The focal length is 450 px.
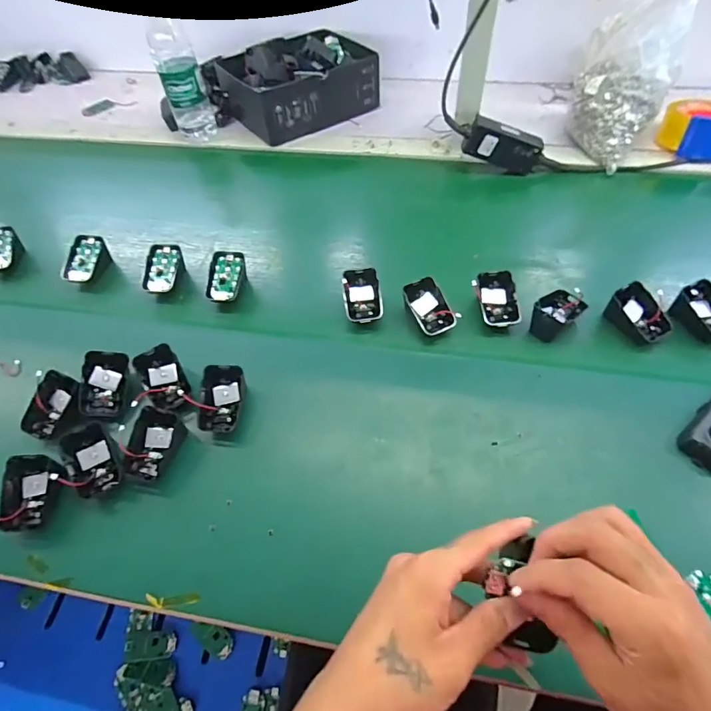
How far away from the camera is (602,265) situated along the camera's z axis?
798 millimetres

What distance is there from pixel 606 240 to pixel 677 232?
10.6 centimetres

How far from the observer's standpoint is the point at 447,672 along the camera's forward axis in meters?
0.235

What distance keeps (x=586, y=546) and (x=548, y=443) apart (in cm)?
21.8

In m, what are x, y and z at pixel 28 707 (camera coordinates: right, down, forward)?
(-0.395, 0.425, 0.539)

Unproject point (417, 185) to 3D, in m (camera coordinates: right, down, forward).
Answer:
(0.112, -0.307, 0.806)

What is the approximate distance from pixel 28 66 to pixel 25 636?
1.156 meters

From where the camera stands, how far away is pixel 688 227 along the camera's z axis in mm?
743

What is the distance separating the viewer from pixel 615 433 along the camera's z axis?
0.455 metres

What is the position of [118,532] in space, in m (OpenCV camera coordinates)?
(-0.227, 0.170, 0.428)

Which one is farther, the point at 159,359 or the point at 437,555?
the point at 159,359

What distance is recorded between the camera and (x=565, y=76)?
853 millimetres

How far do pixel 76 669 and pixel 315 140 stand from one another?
2.780 ft

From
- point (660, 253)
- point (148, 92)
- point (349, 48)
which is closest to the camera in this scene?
point (660, 253)

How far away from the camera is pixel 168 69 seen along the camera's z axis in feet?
2.457

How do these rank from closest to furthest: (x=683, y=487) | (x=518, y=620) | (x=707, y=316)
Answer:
(x=518, y=620) < (x=683, y=487) < (x=707, y=316)

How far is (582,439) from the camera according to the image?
1.482 feet

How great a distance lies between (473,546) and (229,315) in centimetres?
44.2

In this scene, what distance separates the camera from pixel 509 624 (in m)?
0.259

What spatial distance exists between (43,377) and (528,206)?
0.752 m

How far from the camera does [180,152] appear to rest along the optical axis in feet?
2.910

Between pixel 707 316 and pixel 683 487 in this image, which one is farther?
pixel 707 316

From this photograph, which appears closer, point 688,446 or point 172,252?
point 688,446
